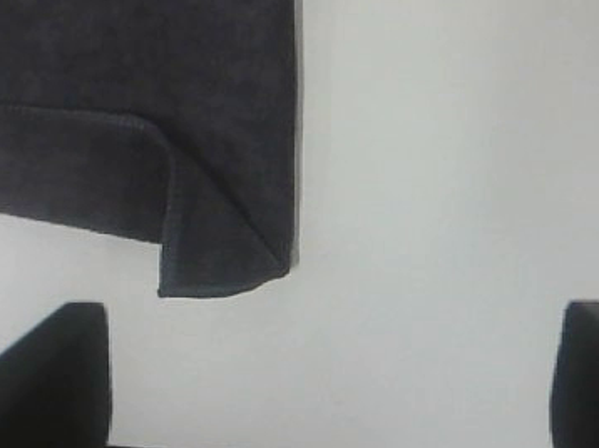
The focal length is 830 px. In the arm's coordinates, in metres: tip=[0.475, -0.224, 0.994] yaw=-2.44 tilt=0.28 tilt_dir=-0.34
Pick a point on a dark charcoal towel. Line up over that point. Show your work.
Dark charcoal towel: at (47, 10)
Spot straight below the gripper: (400, 144)
Error right in the image ≈ -0.166 m
Error up in the image ≈ 0.058 m
Image right, in the arm's axes = (cos(yaw), sin(yaw)) = (cos(-2.44), sin(-2.44)) = (-0.764, -0.645)
Image up, in the arm's axes = (-sin(yaw), cos(yaw)) = (0.645, -0.764)
Move = error right × image right + error up × image up = -0.166 × (-0.764, -0.645) + 0.058 × (0.645, -0.764) = (0.164, 0.063) m
Goal = tip + move = (0.475, -0.224) + (0.164, 0.063) = (0.639, -0.161) m
Distance to move = √(0.164² + 0.063²) = 0.176 m
Lined up already (within 0.02 m)? 0.176 ≥ 0.02, so no
